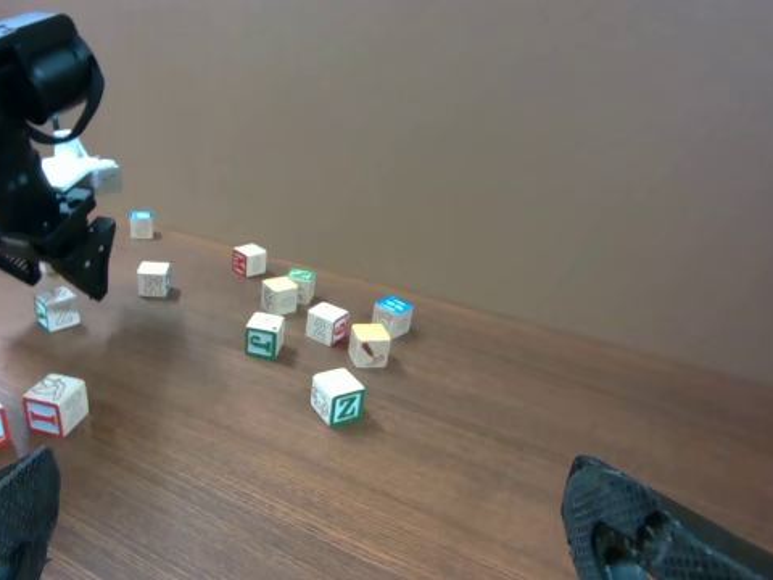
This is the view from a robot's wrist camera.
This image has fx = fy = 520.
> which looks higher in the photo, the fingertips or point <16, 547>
The fingertips.
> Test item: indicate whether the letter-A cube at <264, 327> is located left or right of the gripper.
Left.
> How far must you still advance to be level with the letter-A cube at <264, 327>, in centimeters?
34.2 cm.
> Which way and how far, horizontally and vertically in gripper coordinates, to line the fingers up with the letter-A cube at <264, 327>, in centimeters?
4.5 cm left, 15.6 cm down.
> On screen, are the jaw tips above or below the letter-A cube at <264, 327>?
Below.
